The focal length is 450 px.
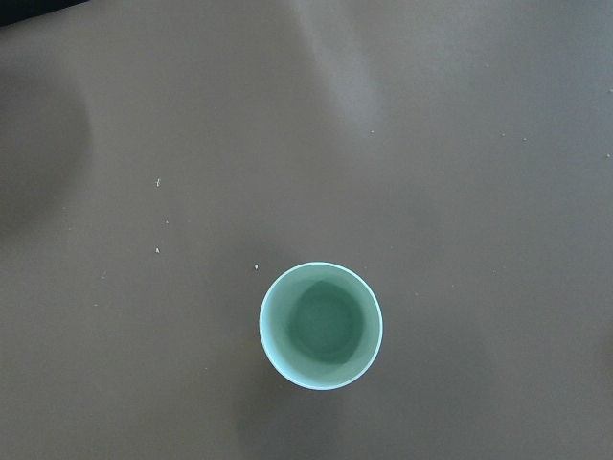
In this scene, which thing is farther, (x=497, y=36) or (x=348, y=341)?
(x=497, y=36)

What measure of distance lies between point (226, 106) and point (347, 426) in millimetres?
286

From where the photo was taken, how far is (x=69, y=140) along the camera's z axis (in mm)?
404

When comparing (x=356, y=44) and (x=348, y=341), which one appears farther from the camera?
(x=356, y=44)

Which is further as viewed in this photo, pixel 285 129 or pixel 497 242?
pixel 285 129

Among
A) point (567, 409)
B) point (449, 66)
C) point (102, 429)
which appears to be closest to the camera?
point (567, 409)

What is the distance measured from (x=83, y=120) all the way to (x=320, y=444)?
13.63 inches

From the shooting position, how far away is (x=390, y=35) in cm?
40.1

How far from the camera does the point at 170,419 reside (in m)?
0.349

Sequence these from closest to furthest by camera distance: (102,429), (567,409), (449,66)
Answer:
(567,409)
(102,429)
(449,66)

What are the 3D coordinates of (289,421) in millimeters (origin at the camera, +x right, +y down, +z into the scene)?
(-13, 145, 342)

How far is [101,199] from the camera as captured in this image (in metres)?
0.390

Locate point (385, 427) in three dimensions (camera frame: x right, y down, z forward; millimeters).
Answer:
(59, 147, 336)

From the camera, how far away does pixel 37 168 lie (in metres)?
0.401

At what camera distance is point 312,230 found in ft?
1.217

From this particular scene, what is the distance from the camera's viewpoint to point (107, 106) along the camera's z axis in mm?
408

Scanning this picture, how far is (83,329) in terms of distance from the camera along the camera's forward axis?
0.368 m

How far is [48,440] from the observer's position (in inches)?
13.86

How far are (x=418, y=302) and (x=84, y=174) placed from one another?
0.308m

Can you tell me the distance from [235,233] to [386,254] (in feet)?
0.416

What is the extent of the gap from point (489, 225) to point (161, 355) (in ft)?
0.935

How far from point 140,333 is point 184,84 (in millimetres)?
223

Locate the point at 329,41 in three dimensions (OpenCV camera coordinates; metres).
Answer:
(0.021, -0.173, 0.404)
